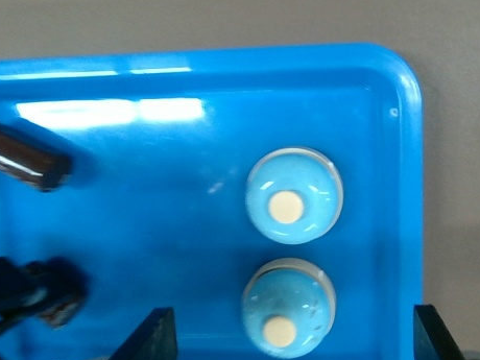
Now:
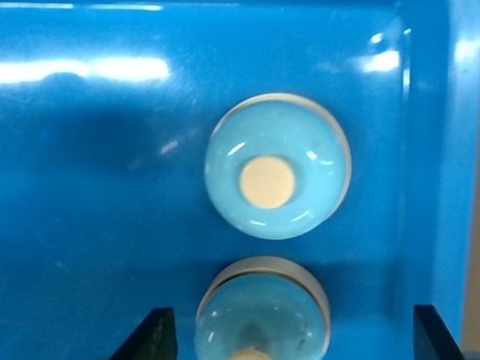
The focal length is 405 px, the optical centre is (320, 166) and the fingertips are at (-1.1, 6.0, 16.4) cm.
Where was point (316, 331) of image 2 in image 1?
[323, 306]
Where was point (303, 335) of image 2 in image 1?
[314, 308]
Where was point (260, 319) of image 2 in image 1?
[285, 299]
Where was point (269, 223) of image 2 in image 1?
[289, 234]
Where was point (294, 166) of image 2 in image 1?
[303, 196]
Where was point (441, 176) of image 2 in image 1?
[400, 199]
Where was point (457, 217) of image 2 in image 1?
[413, 227]
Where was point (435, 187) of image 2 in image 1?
[397, 206]
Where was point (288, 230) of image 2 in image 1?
[302, 237]
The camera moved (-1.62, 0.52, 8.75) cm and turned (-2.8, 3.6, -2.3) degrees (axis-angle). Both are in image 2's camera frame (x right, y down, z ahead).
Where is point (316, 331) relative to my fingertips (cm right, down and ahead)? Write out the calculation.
Same point in image 1: (323, 306)
Lens distortion: small
Corrected for the turn = (323, 306) rotated by (2.8, -3.6, 2.3) degrees = (293, 284)
Shift in y = 284 - 331 = -47 px
Pixels from centre = 284 - 166 = 118 px
Depth = (focal length * move down - pixels from centre * move ahead) / shift = (405 * 0.52 - 118 * 8.75) / (-47) = (210.6 - 1032.5) / (-47) = -821.9 / (-47) = 17.5 cm
Right of the camera = (x - centre x) * depth / focal length = (316 - 320) * 17.5 / 405 = -0.2 cm
Down from the camera = (y - centre y) * depth / focal length = (331 - 166) * 17.5 / 405 = 7.1 cm
From the fingertips = (right, down, depth) - fingertips = (-0.2, 7.1, 17.5) - (-1.1, 6.0, 16.4) = (0.9, 1.1, 1.1) cm
Is that point where the fingertips would close? maybe
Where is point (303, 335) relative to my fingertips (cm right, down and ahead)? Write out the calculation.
Same point in image 1: (314, 308)
Lens distortion: small
Corrected for the turn = (314, 308) rotated by (2.8, -3.6, 2.3) degrees = (284, 286)
Shift in y = 286 - 335 = -49 px
Pixels from centre = 286 - 166 = 120 px
Depth = (focal length * move down - pixels from centre * move ahead) / shift = (405 * 0.52 - 120 * 8.75) / (-49) = (210.6 - 1050) / (-49) = -839.4 / (-49) = 17.1 cm
Right of the camera = (x - centre x) * depth / focal length = (303 - 320) * 17.1 / 405 = -0.7 cm
Down from the camera = (y - centre y) * depth / focal length = (335 - 166) * 17.1 / 405 = 7.1 cm
From the fingertips = (right, down, depth) - fingertips = (-0.7, 7.1, 17.1) - (-1.1, 6.0, 16.4) = (0.4, 1.1, 0.7) cm
Is that point where the fingertips would close? maybe
